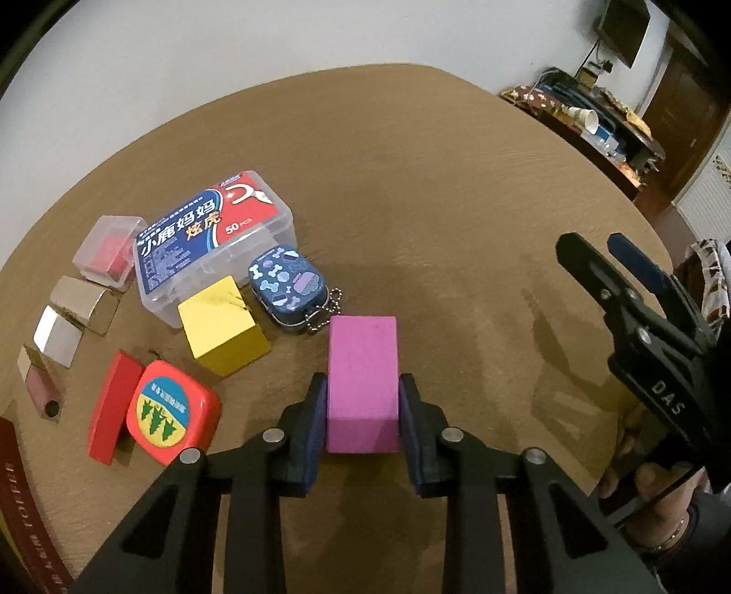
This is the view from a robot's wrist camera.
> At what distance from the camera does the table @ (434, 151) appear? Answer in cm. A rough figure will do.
21 centimetres.
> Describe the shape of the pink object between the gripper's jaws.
It is a rectangular block, taller than it is wide.
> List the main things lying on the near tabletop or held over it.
pink block, yellow block, red block, red container with tree label, blue patterned case with chain, clear labelled box, small clear box with pink contents, small silvery and brown pieces
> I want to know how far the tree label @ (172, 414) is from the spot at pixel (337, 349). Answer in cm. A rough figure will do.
8 centimetres.
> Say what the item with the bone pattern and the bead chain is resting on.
the brown tabletop
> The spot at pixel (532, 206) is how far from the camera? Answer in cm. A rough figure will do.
19 centimetres.
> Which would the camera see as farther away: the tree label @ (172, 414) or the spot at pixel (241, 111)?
The spot at pixel (241, 111).
